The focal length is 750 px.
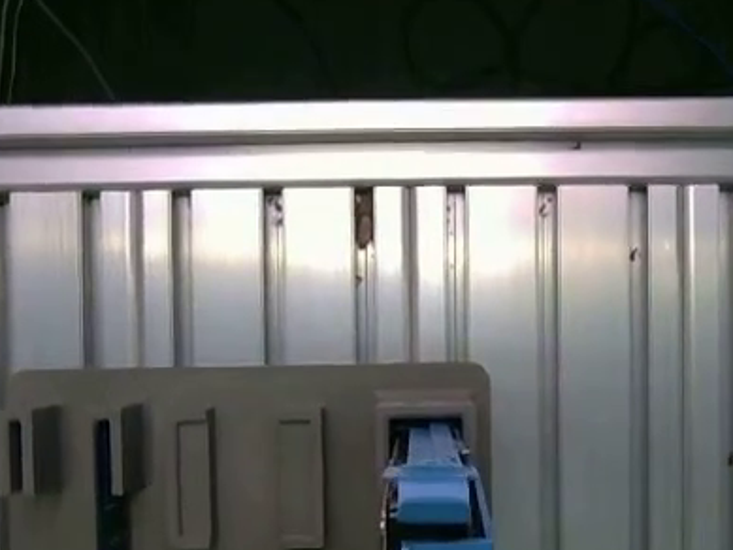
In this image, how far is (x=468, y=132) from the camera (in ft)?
1.083

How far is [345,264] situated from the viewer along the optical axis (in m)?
0.331

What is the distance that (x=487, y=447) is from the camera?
1.040ft

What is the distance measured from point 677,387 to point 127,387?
239 mm

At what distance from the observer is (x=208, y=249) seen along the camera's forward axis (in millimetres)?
335

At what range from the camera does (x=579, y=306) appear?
0.323m

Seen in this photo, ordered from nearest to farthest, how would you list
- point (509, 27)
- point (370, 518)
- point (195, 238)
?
point (370, 518) < point (195, 238) < point (509, 27)

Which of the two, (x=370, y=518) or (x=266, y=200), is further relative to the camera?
(x=266, y=200)

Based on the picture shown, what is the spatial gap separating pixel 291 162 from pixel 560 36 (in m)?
0.941

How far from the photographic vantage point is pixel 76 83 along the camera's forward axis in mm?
1213

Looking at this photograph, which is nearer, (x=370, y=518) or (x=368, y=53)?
(x=370, y=518)

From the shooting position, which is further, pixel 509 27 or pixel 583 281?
pixel 509 27

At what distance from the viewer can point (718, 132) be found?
12.73 inches

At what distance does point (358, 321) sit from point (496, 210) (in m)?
0.077

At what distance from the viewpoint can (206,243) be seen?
0.335 meters

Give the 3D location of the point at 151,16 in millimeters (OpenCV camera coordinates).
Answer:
(-328, -396, 1215)

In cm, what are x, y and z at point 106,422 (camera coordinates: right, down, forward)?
(-10.4, 6.0, 30.4)

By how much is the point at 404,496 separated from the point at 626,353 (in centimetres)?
19.1

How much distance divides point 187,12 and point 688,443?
109.5 centimetres

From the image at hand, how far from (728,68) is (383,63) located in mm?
528

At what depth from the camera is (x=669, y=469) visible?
0.315 metres

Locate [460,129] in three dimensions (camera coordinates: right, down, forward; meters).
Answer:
(0.041, -0.063, 0.330)

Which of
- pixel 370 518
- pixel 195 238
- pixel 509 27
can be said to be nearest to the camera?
pixel 370 518
